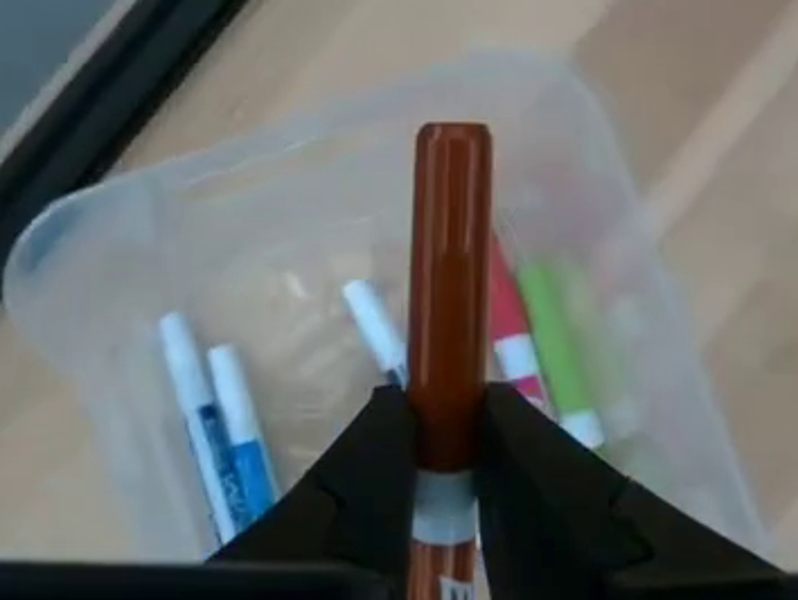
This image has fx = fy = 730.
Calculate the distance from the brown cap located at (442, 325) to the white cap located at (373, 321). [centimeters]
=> 13.8 cm
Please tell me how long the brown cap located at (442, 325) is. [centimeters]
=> 4.5 cm
